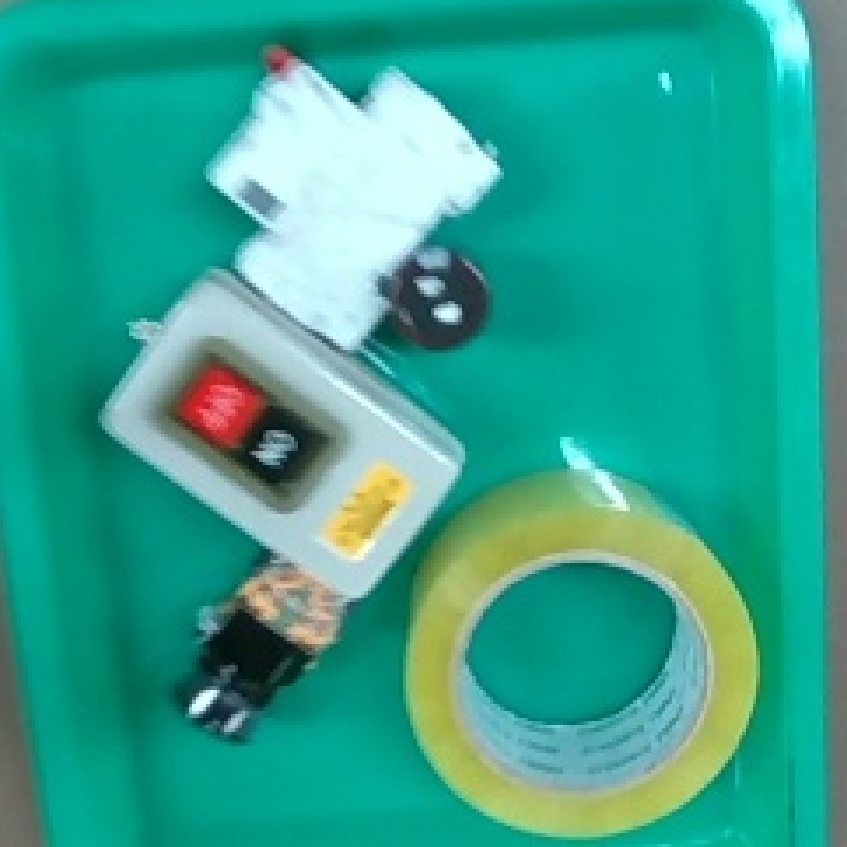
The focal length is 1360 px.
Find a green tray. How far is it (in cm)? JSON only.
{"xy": [635, 78], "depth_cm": 42.7}
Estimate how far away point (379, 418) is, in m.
0.403
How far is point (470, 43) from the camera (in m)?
0.422
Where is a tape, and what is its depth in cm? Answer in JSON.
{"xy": [614, 771], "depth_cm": 44.3}
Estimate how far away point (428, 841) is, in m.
0.488
